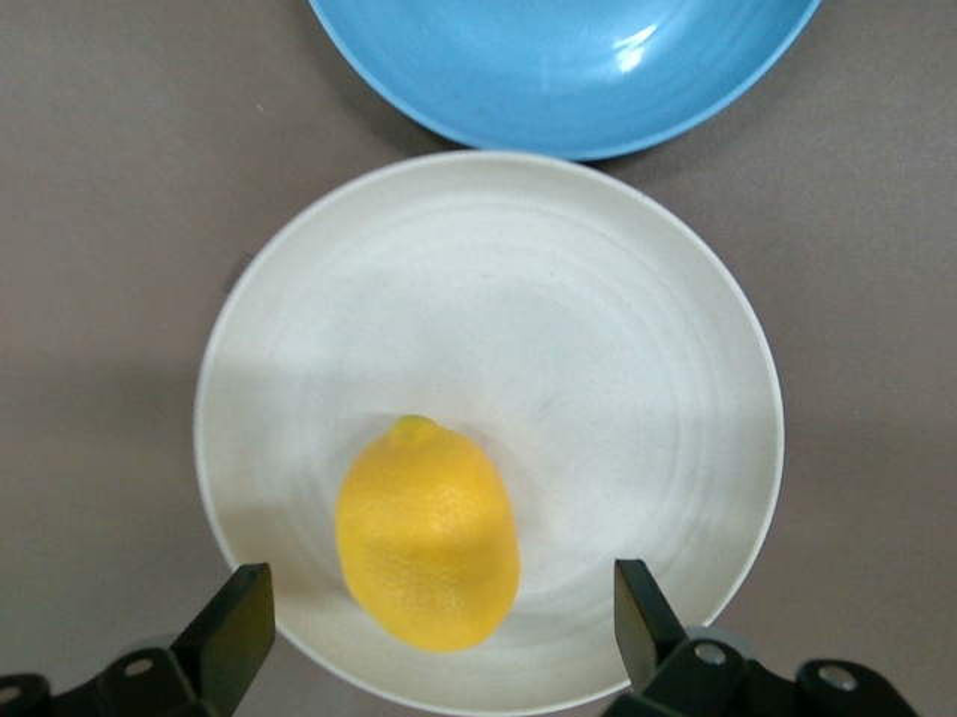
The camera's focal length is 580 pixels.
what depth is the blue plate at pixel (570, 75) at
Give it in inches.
~8.5 in.
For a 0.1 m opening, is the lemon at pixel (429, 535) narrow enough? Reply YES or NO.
YES.
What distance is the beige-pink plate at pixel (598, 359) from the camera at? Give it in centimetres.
~22.9 cm.
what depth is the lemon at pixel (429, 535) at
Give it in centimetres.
~18.3 cm.
